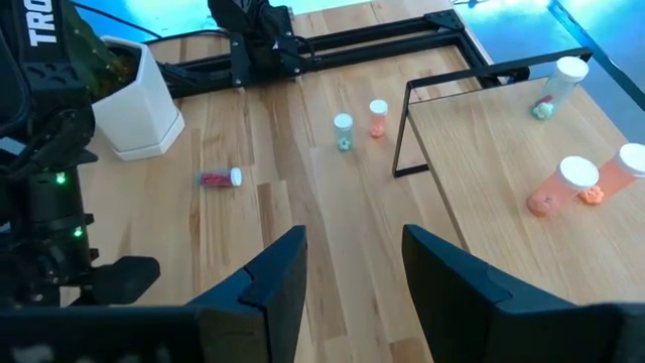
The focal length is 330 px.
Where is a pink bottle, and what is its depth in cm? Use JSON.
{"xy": [574, 177], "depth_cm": 24.0}
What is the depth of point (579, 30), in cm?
187.2
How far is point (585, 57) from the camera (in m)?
0.346
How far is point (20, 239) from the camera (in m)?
0.260
